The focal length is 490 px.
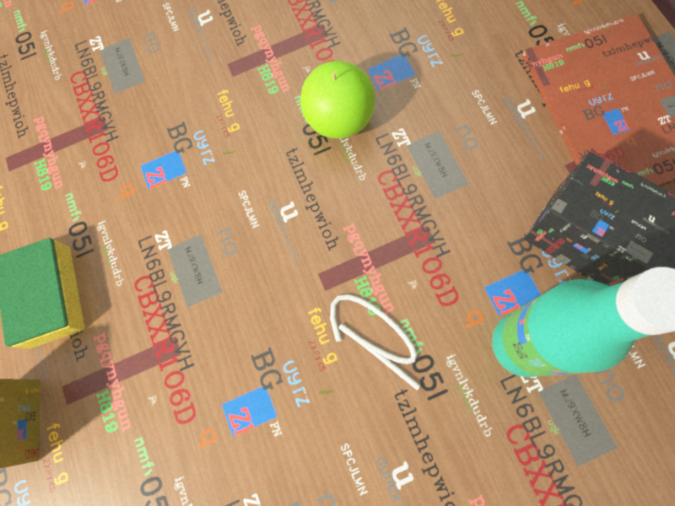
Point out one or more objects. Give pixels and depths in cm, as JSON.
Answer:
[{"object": "book", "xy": [611, 96], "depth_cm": 49.8}, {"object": "bottle", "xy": [585, 325], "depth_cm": 28.1}, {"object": "sponge", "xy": [39, 294], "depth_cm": 46.7}]

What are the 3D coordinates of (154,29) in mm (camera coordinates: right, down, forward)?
(-218, -266, 582)

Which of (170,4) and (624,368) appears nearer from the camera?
(624,368)

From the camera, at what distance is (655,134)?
1.584 feet

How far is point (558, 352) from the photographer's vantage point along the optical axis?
308 mm

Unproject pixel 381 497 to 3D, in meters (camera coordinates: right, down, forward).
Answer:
(0.039, 0.213, 0.424)

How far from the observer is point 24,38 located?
0.595 m

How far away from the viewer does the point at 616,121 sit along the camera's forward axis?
19.30 inches

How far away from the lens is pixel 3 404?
426 mm

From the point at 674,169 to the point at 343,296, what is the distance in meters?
0.343

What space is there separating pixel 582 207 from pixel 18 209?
56.5cm

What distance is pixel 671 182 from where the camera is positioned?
0.477 meters

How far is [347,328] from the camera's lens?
46.2 centimetres

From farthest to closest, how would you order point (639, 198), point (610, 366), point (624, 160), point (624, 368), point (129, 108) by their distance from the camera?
point (129, 108)
point (624, 160)
point (624, 368)
point (639, 198)
point (610, 366)

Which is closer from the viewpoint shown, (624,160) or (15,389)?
(15,389)

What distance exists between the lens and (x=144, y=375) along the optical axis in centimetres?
47.1

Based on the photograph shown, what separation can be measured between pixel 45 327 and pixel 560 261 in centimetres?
49.1

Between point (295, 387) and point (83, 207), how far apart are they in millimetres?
301
